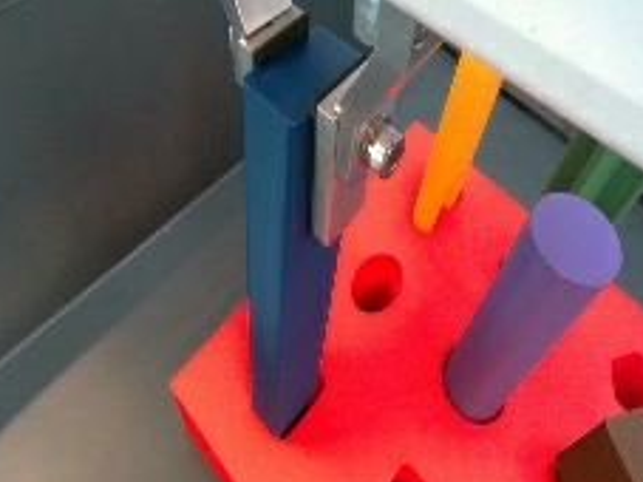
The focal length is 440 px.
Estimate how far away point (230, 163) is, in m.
0.370
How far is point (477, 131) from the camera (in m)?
0.241
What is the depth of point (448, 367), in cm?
23.9
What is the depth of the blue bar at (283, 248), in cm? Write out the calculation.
Real span ≈ 14.0 cm
Edge pixels: (265, 419), (305, 41)
Apparent span = √((305 − 265)² + (419 − 41)²) = 380 px
Distance = focal length × real span / apparent span = 440 × 14.0 / 380 = 16.2 cm
